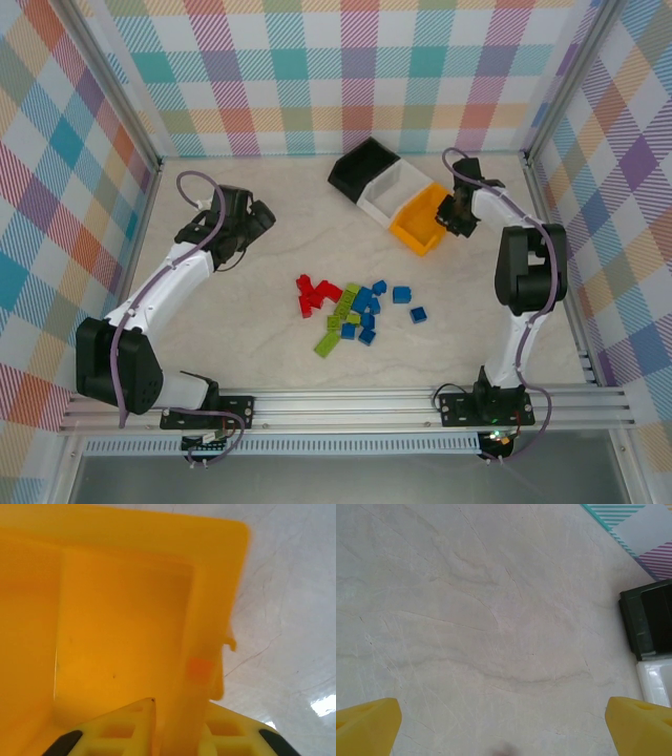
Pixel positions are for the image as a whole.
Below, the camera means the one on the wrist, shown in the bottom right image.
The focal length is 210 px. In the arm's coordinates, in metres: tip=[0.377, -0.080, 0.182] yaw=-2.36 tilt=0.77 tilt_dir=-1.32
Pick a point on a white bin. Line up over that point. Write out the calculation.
White bin: at (656, 679)
Going straight down, the gripper lands at: (440, 686)
Offset right in the picture: about 0.316 m
Offset up in the picture: about -0.001 m
Picture right, in the arm's axes = (cos(yaw), sin(yaw)) = (cos(-2.36), sin(-2.36)) = (-0.710, -0.704)
Picture up, in the arm's axes = (-sin(yaw), cos(yaw)) = (0.704, -0.710)
Move = offset right * picture right + offset up * picture up = 0.316 * (-0.710, -0.704) + (-0.001) * (0.704, -0.710) = (-0.225, -0.222) m
Target = tip + move = (0.377, -0.080) + (-0.225, -0.222) = (0.152, -0.302) m
Distance to move = sqrt((-0.225)^2 + (-0.222)^2) = 0.316 m
Lined up to begin with (within 0.02 m)? 0.316 >= 0.02, so no
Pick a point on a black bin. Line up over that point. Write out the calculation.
Black bin: at (650, 616)
Going straight down, the gripper lands at: (440, 686)
Offset right in the picture: about 0.323 m
Offset up in the picture: about 0.100 m
Picture right, in the arm's axes = (cos(yaw), sin(yaw)) = (cos(-2.36), sin(-2.36)) = (-0.710, -0.704)
Picture up, in the arm's axes = (-sin(yaw), cos(yaw)) = (0.704, -0.710)
Move = offset right * picture right + offset up * picture up = 0.323 * (-0.710, -0.704) + 0.100 * (0.704, -0.710) = (-0.159, -0.298) m
Target = tip + move = (0.377, -0.080) + (-0.159, -0.298) = (0.218, -0.378) m
Distance to move = sqrt((-0.159)^2 + (-0.298)^2) = 0.338 m
Lined up to begin with (within 0.02 m)? 0.338 >= 0.02, so no
